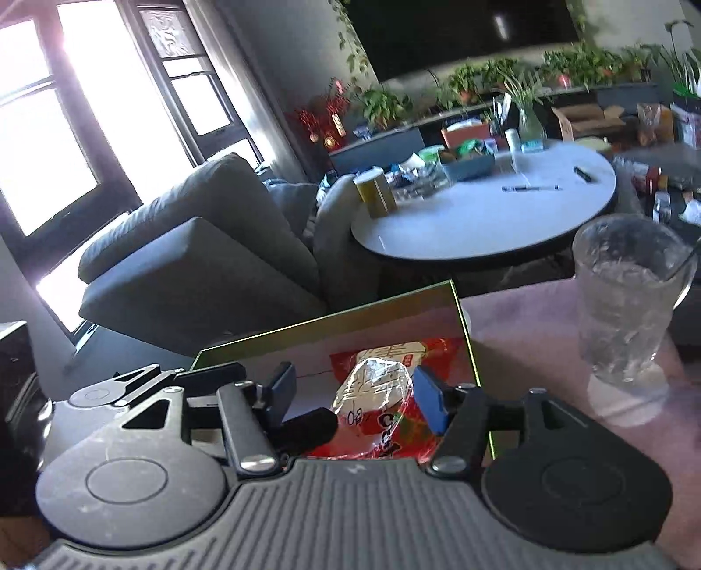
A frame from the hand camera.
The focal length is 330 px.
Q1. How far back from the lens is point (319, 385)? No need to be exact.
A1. Maybe 34 cm.

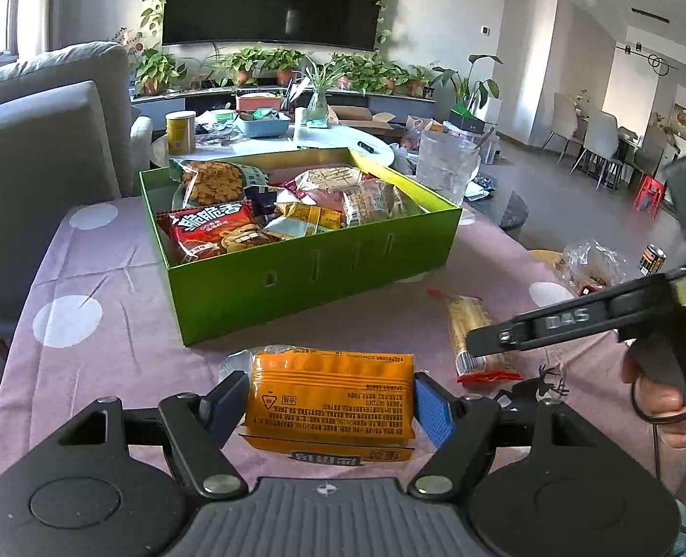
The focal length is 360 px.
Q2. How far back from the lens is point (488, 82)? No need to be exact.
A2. Maybe 287 cm.

